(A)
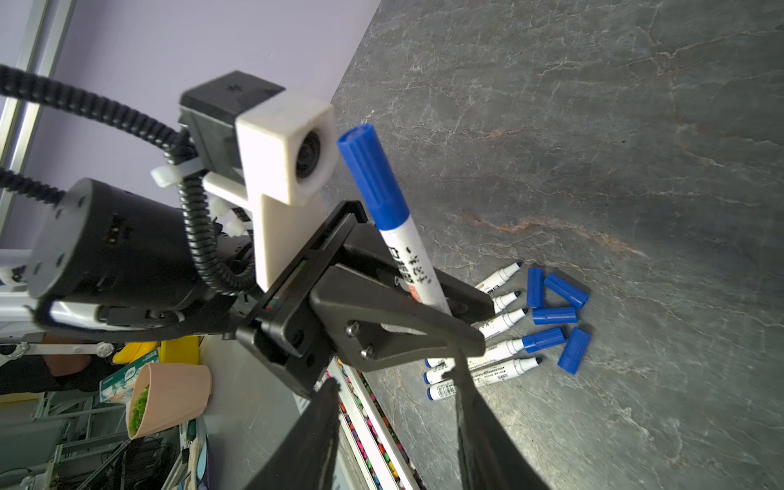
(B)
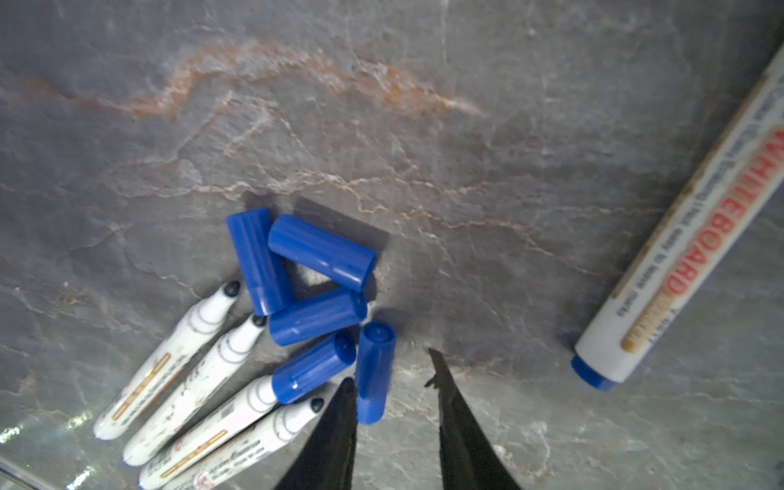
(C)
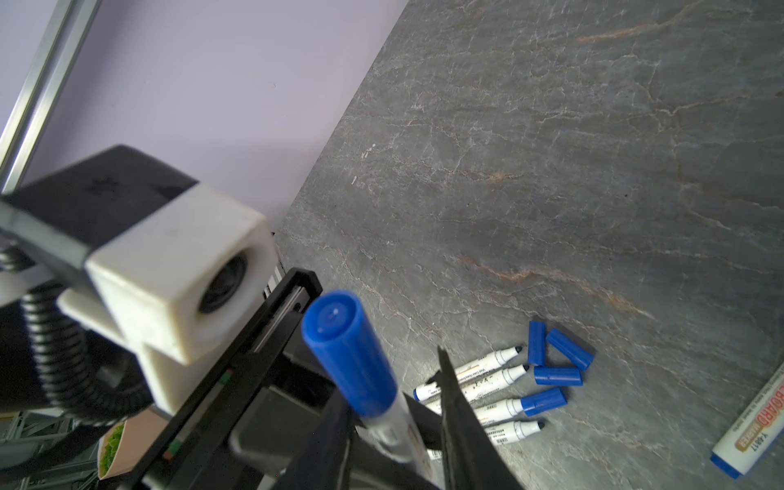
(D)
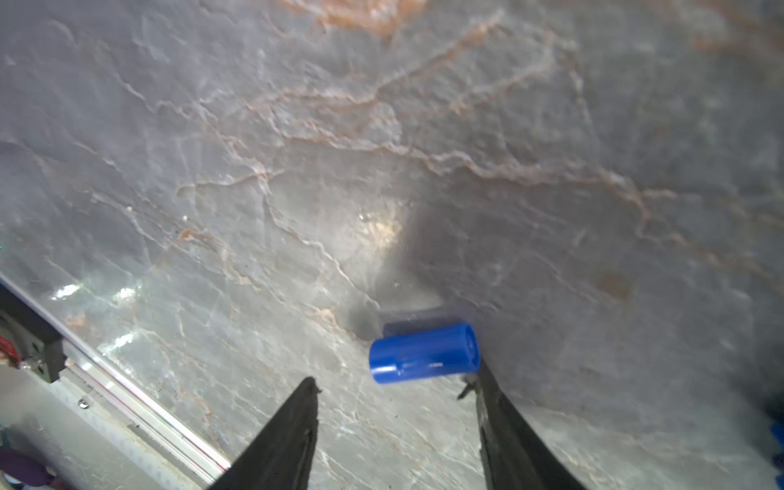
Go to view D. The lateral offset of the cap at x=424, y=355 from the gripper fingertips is 1.0 centimetres right.
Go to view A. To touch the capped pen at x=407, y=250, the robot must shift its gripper 0.6 centimetres right, 3.4 centimetres up and 3.2 centimetres forward.
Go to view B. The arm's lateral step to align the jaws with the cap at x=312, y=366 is 3.1 centimetres left.
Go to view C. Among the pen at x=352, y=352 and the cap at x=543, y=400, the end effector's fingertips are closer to the pen.
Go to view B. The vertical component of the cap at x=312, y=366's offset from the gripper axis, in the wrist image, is 0.1 centimetres up.
